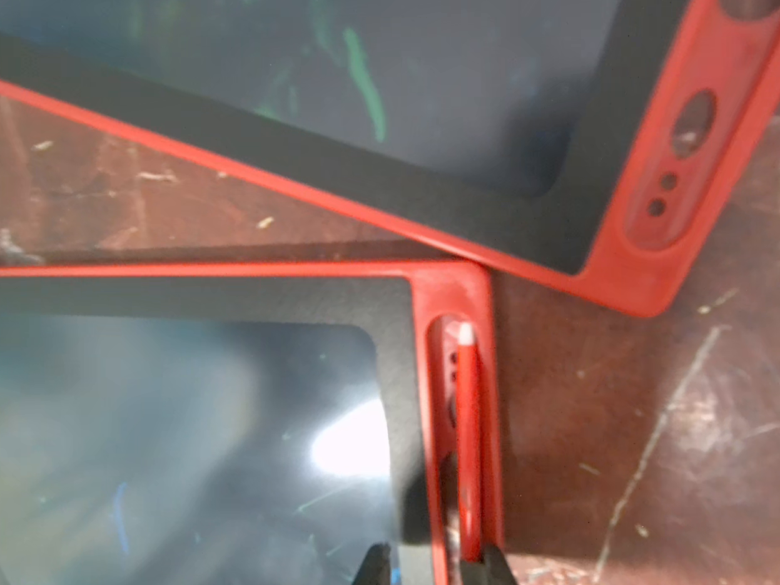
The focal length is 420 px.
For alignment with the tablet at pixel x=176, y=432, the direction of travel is left.
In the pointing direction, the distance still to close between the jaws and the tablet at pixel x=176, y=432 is one inch.
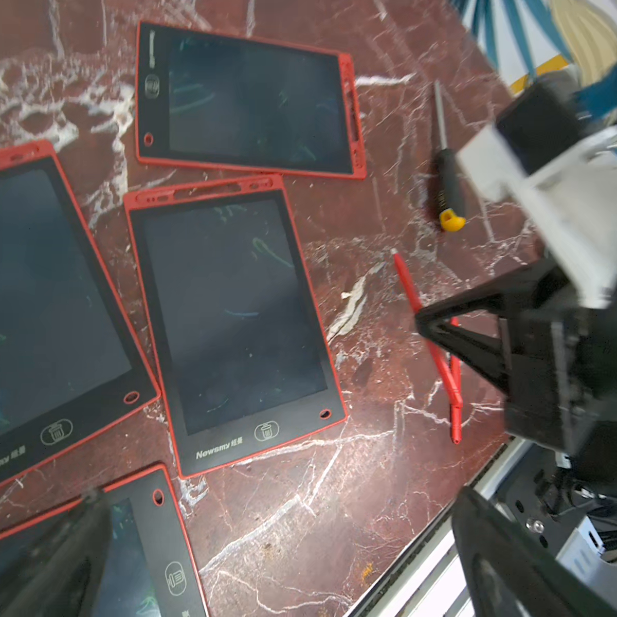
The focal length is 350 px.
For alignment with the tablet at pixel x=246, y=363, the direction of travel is left.
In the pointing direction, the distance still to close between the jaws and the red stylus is eight inches.
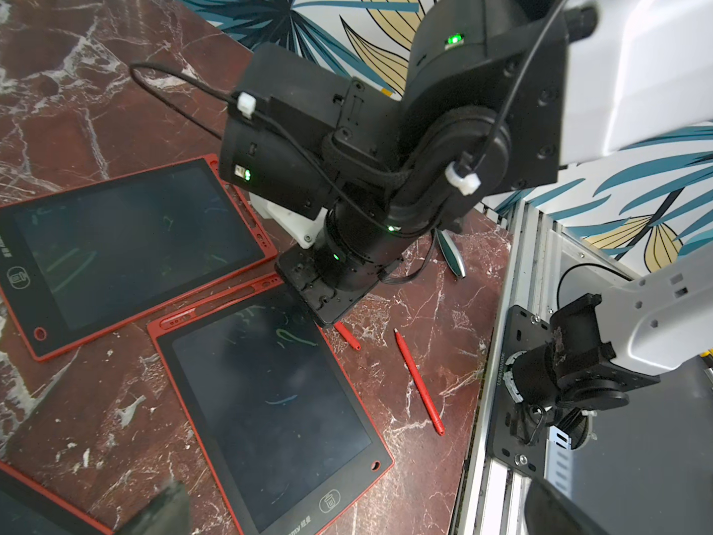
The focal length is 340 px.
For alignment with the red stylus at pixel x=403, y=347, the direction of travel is right.
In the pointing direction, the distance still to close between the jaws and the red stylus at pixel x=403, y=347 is ten inches.
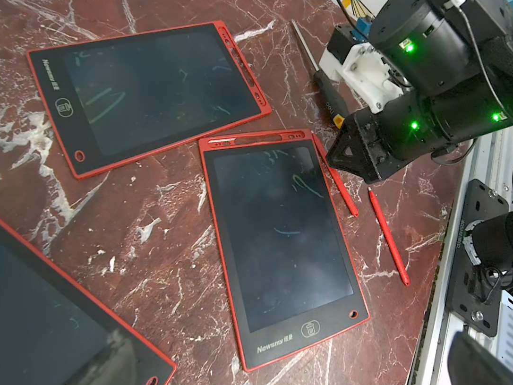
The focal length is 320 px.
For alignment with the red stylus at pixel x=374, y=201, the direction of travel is right.
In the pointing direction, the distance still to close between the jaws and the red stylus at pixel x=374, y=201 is eleven inches.
